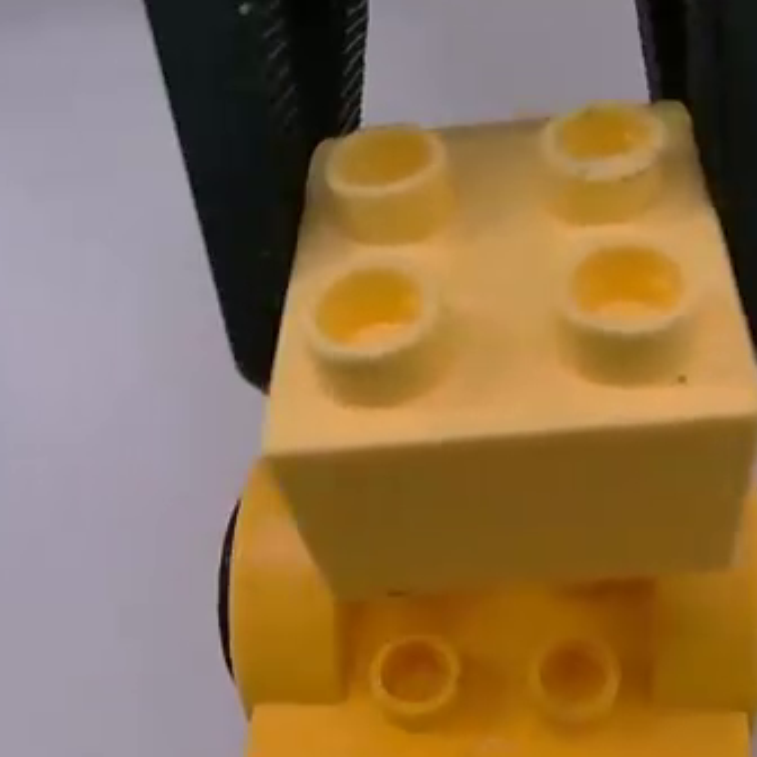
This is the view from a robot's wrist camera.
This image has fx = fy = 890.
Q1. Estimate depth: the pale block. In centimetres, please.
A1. approximately 6 cm

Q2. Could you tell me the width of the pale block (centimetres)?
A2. approximately 3 cm

